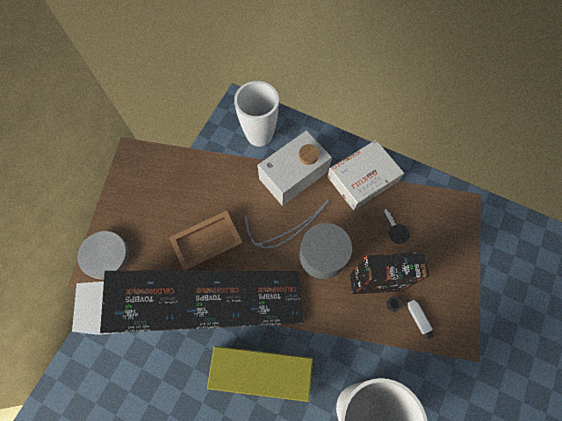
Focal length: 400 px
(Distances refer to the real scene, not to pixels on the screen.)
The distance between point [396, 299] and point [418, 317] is 3.1 cm.
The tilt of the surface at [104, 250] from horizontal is 0 degrees.
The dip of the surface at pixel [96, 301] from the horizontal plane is 0 degrees.
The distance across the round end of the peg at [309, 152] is 2.5 cm.
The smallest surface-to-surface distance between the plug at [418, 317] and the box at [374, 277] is 1.5 cm.
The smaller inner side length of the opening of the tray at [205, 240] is 3.5 cm.
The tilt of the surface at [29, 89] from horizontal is 90 degrees.
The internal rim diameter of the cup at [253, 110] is 4.7 cm.
